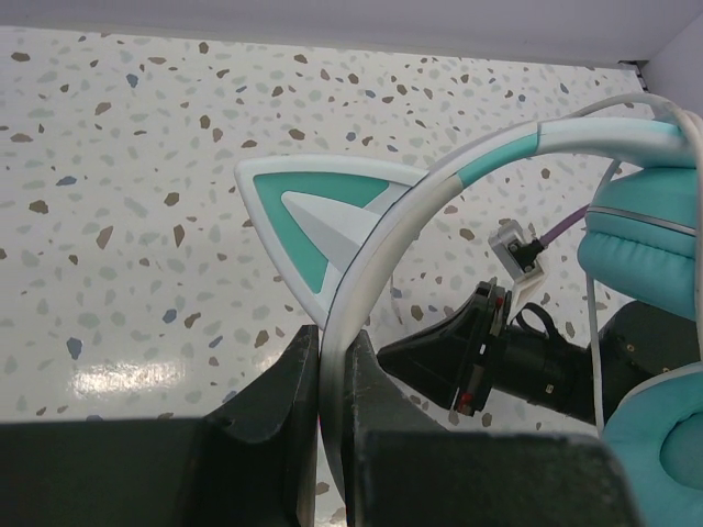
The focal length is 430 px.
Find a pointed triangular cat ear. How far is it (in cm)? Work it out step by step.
Location: (315, 208)
Opposite edges: (242, 161), (363, 242)
Size in the image = √((363 − 242)² + (242 − 161)²) = 146 px
Physical size ≈ 3.9 cm
Distance = focal length × physical size / size in the image = 430 × 3.9 / 146 = 11.5 cm
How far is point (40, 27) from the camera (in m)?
0.520
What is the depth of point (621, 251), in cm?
12.5
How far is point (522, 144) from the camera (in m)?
0.110
